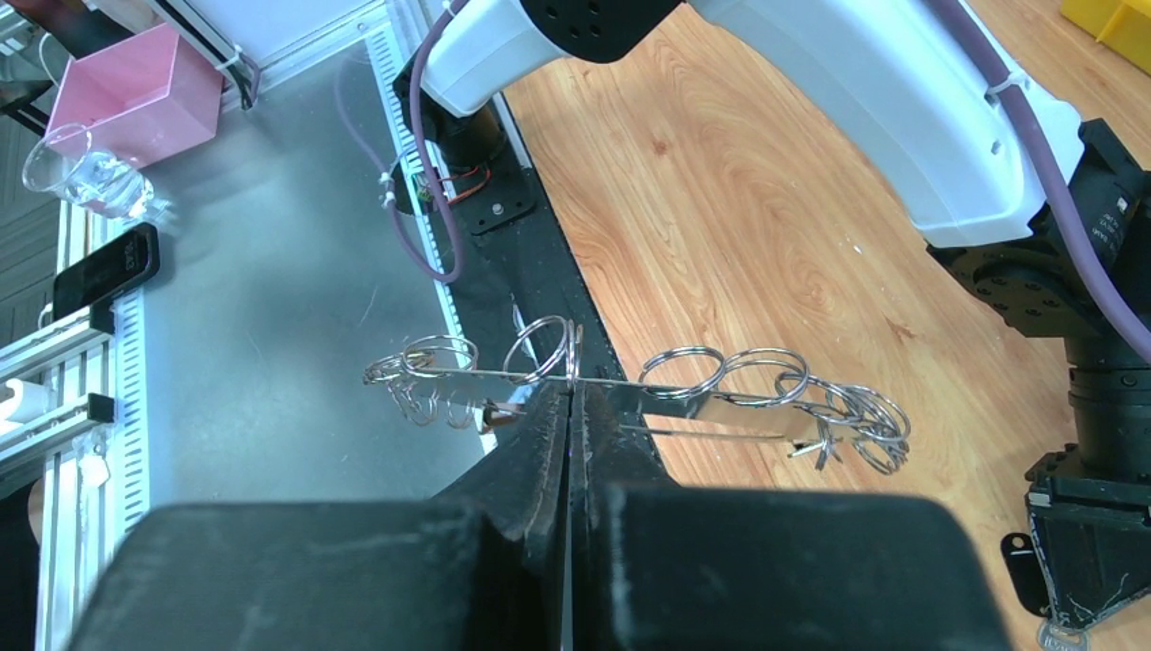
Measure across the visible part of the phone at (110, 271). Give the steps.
True size ~ 14.8 cm
Opposite edges: (53, 306), (158, 243)
Size in the image = sqrt((158 - 53)**2 + (306 - 243)**2) = 122 px
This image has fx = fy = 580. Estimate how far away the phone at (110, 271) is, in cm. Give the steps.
Distance = focal length * true size / size in the image = 580 * 14.8 / 122 = 70.4 cm
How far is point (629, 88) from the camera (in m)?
0.585
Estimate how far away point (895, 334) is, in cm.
43.5
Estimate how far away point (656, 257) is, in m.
0.511
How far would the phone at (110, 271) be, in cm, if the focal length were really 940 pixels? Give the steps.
Distance = focal length * true size / size in the image = 940 * 14.8 / 122 = 114.0 cm
